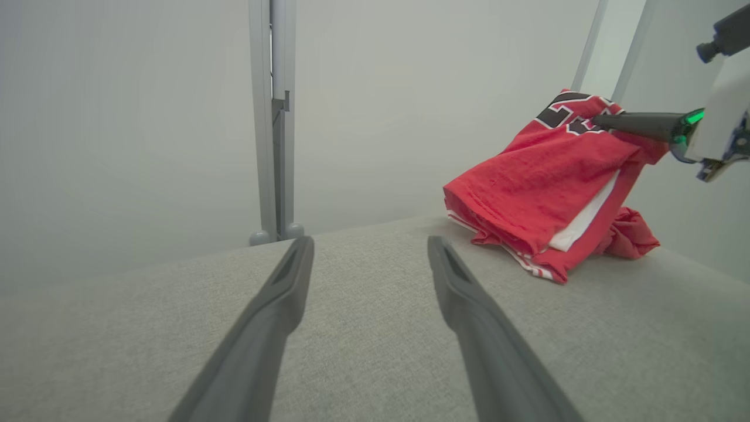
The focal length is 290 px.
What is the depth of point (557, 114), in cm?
32.1
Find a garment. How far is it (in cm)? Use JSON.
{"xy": [539, 181], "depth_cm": 31.2}
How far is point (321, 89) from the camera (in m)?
0.527
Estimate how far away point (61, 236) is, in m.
0.383
